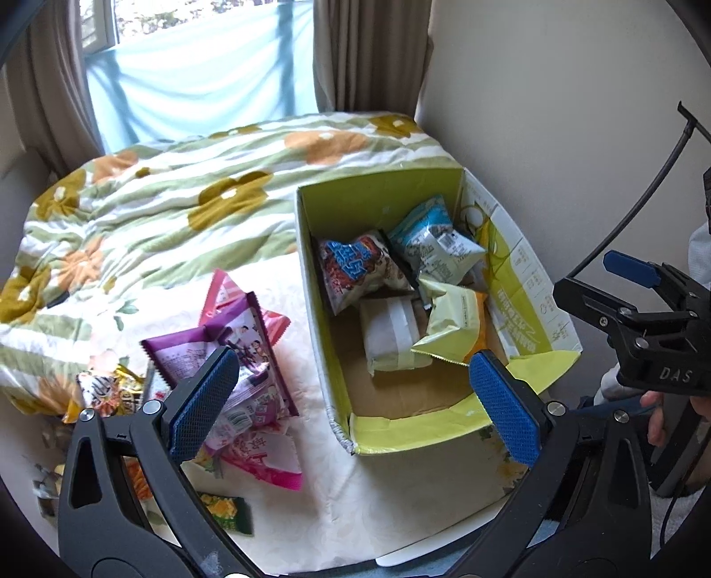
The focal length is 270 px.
Input: I'd like the distance from the camera to the spot at column 349, row 194.
A) 102.8 centimeters B) 63.5 centimeters C) 24.3 centimeters D) 39.3 centimeters
Output: D
Input: What is the depth value of the spot at column 455, row 280?
A) 38.1 centimeters B) 68.1 centimeters
Output: A
Input: which one is more distant the spot at column 181, row 270 or the spot at column 376, row 187
A) the spot at column 181, row 270 B) the spot at column 376, row 187
Output: A
